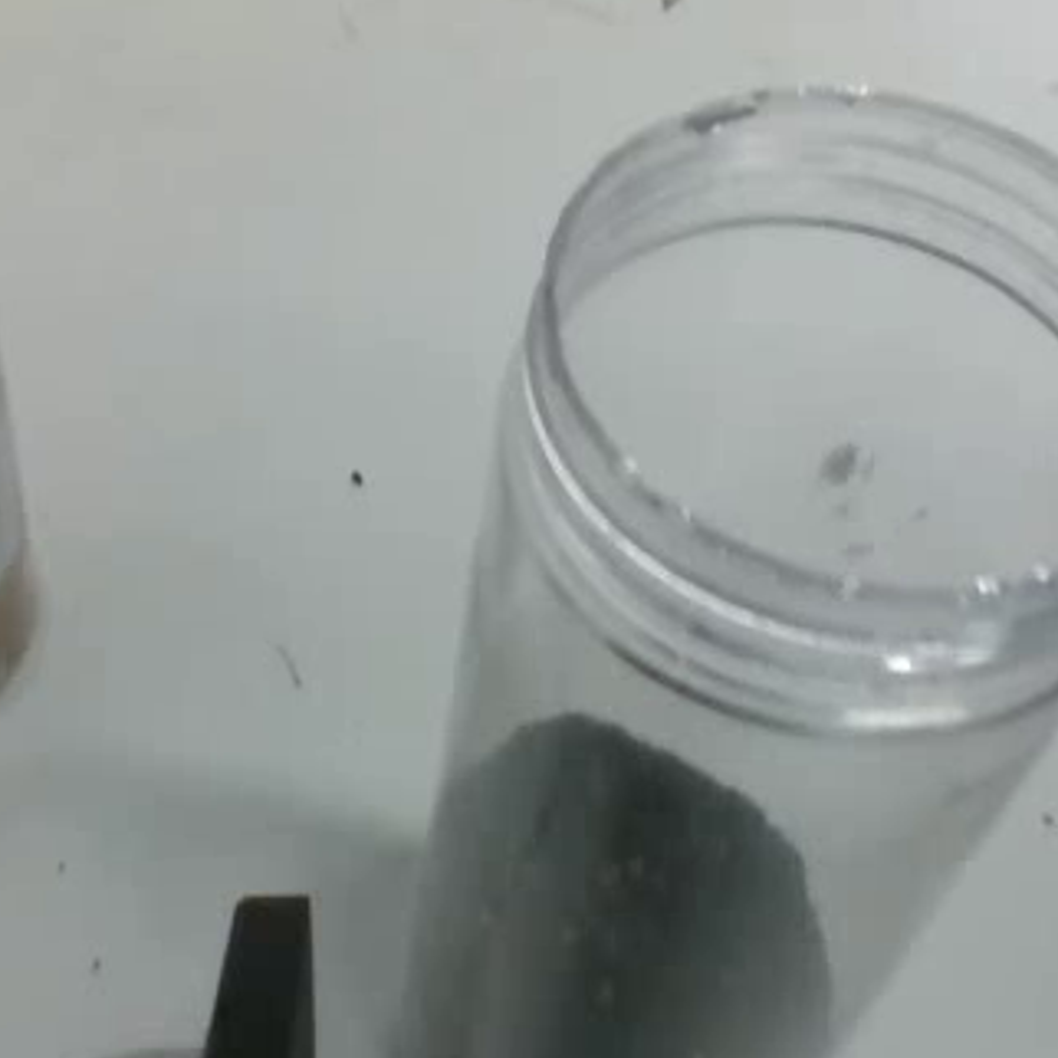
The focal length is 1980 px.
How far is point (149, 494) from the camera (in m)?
0.383
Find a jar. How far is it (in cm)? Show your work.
Location: (855, 418)
Edge pixels: (480, 542), (1011, 780)
Size in pixels = √((1011 − 480)² + (780 − 542)²) = 582 px
Actual size ≈ 5.8 cm
Distance = focal length × actual size ÷ size in pixels = 1980 × 5.8 ÷ 582 = 19.7 cm
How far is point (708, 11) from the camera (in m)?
0.463
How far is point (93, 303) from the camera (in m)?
0.407
